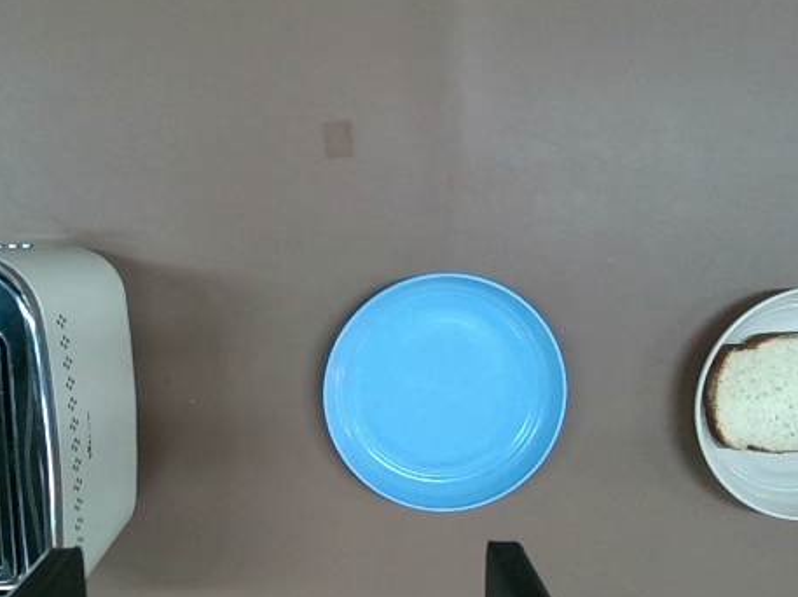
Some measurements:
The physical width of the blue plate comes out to 19.7 centimetres.
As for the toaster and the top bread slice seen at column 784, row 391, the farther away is the top bread slice.
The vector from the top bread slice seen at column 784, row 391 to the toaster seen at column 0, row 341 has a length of 59.3 centimetres.
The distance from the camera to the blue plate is 56.6 centimetres.
